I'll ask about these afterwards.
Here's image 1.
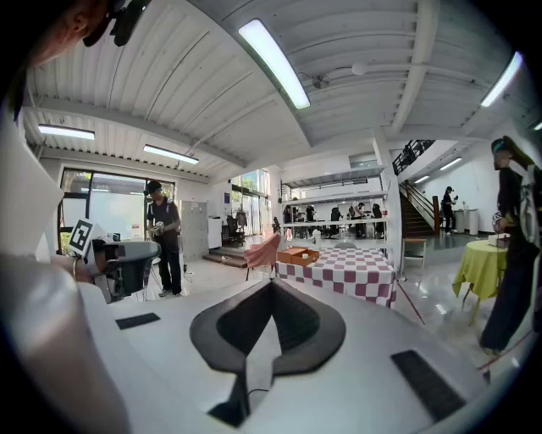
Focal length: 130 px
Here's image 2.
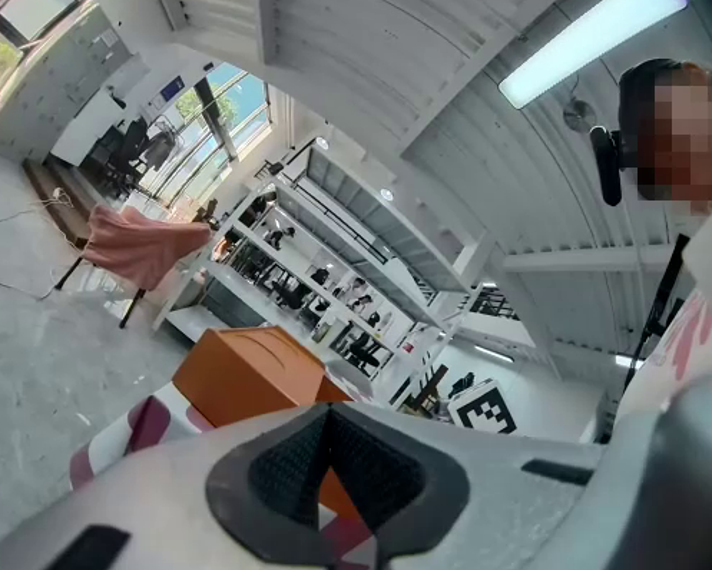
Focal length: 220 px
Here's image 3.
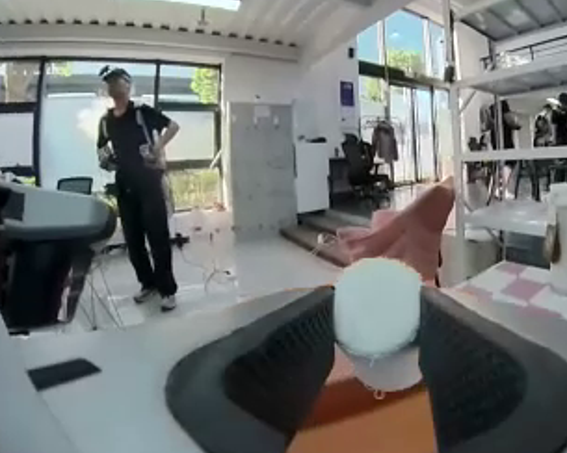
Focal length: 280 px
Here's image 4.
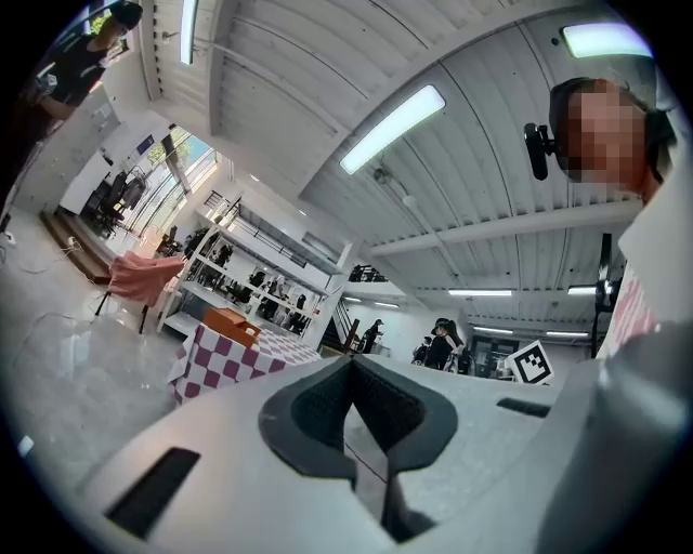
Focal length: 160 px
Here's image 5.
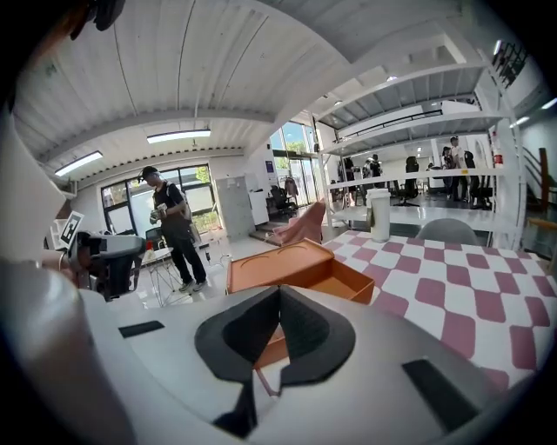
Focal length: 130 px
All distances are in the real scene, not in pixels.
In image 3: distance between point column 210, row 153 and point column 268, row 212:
4.5 feet
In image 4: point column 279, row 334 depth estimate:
4.4 feet
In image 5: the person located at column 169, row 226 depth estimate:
4.6 feet
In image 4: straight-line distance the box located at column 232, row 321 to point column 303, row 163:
8.2 feet
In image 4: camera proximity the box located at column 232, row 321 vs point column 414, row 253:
the box located at column 232, row 321
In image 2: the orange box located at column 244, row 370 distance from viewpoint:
0.6 feet
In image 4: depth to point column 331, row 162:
6.7 feet
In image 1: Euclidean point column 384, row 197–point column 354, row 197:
2.1 feet
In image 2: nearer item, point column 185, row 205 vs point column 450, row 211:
point column 450, row 211
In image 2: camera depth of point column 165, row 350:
3.8 feet
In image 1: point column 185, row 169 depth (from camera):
12.1 feet
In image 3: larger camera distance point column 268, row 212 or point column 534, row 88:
point column 268, row 212
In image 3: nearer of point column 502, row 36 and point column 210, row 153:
point column 502, row 36
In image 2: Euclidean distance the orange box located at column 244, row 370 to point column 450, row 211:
9.1 feet
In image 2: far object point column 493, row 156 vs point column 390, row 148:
point column 390, row 148
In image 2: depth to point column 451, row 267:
6.3 feet
